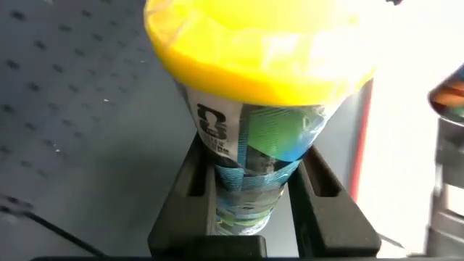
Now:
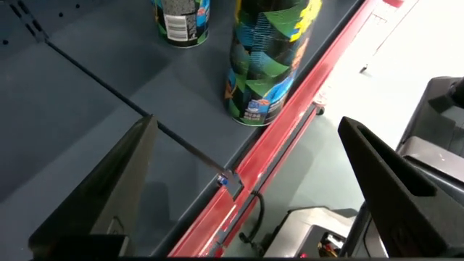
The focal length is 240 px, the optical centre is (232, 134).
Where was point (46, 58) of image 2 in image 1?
[31, 242]
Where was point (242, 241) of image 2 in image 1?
out of view
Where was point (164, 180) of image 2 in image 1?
out of view
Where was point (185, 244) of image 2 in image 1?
out of view
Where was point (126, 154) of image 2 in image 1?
on the gripper
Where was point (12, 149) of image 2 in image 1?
out of view
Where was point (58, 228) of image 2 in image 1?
on the gripper
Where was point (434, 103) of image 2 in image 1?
[451, 139]
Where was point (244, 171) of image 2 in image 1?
out of view
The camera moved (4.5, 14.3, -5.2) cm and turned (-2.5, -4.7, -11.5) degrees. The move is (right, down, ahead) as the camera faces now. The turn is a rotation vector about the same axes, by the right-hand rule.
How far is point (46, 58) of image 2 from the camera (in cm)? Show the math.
In image 1: (31, 242)
Lens distortion: small
With the camera's turn undone = (31, 242) rotated by (2.5, 4.7, 11.5) degrees = (50, 187)
Parallax in y = 187 - 58 = 129 px
Pixels from centre = 187 - 134 = 53 px
Depth = (focal length · move down - pixels from centre · move ahead) / parallax = (240 · 14.3 - 53 · (-5.2)) / 129 = (3432 - (-275.6)) / 129 = 3707.6 / 129 = 28.7 cm
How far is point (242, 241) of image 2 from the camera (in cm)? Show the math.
In image 1: out of view, so can't triangulate
Depth by eye ≈ 101.4 cm
